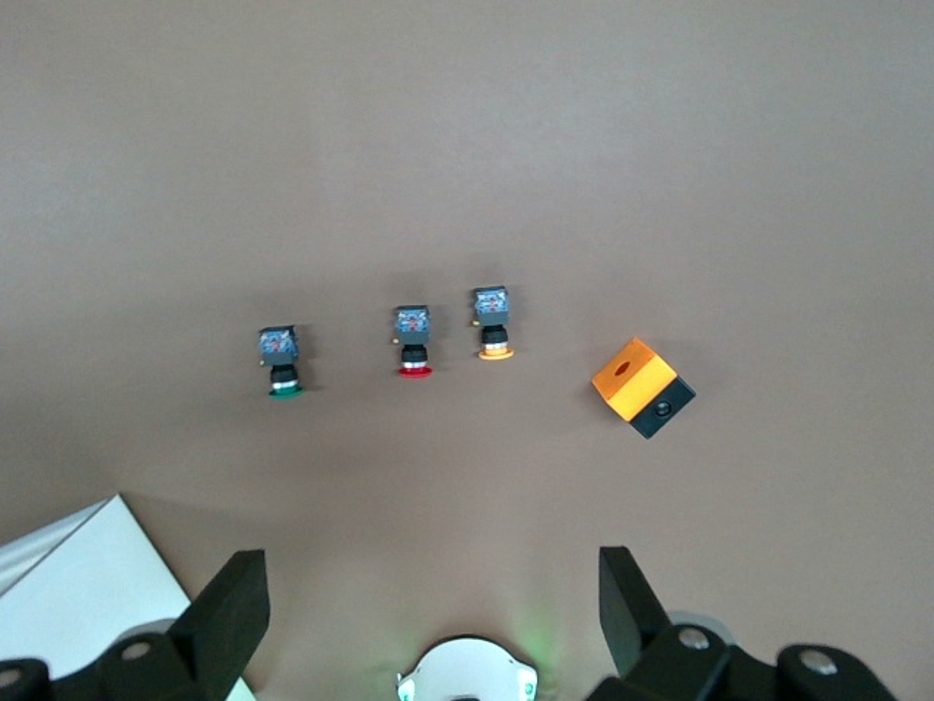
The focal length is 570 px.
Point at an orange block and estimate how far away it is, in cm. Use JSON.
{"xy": [634, 378], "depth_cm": 58.4}
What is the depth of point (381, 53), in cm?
56.2
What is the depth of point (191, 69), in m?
0.562
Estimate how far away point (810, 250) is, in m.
0.625
